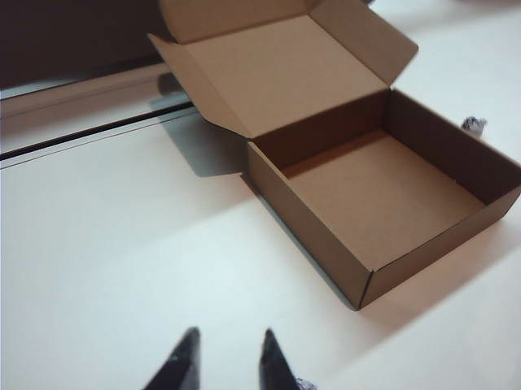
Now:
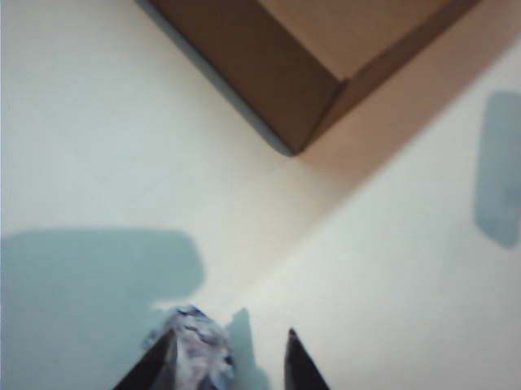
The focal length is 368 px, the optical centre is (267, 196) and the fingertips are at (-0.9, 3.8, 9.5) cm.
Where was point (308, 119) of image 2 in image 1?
[360, 289]
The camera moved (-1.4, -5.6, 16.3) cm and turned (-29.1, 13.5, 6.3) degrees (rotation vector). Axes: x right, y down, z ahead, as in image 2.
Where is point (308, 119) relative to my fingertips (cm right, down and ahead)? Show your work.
Match in image 1: (360, 289)
Lens distortion: small
Corrected for the turn = (360, 289) rotated by (29.1, -13.5, -6.3) degrees = (269, 92)
Parallax in x = 269 - 308 = -39 px
Pixels from centre = 269 - 267 = 2 px
Depth = (focal length · move right - pixels from centre · move ahead) / parallax = (368 · (-1.4) - 2 · 16.3) / (-39) = (-515.2 - 32.6) / (-39) = -547.8 / (-39) = 14.0 cm
Right of the camera = (x - centre x) · depth / focal length = (308 - 267) · 14.0 / 368 = 1.6 cm
Down from the camera = (y - centre y) · depth / focal length = (119 - 196) · 14.0 / 368 = -2.9 cm
Offset = (right, down, depth) - fingertips = (1.6, -2.9, 14.0) - (-0.9, 3.8, 9.5) = (2.5, -6.7, 4.5) cm
If I closed now, would that point be between the fingertips? no
